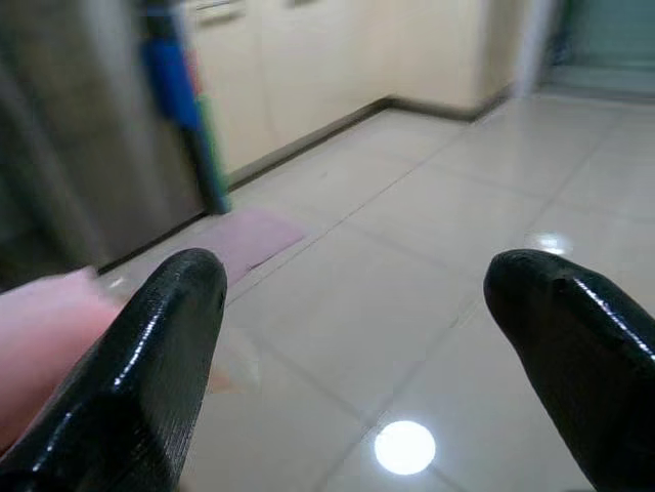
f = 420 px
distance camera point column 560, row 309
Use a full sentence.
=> The camera's distance to point column 560, row 309 comes out to 7.6 centimetres.
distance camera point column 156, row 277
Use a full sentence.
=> The camera's distance to point column 156, row 277 comes out to 7.8 centimetres.
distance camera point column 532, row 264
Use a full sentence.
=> The camera's distance to point column 532, row 264 comes out to 8.6 centimetres.
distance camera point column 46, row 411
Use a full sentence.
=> The camera's distance to point column 46, row 411 comes out to 5.6 centimetres.
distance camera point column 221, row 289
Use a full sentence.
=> The camera's distance to point column 221, row 289 comes out to 9.6 centimetres.
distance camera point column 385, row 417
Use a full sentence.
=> The camera's distance to point column 385, row 417 comes out to 84.7 centimetres.
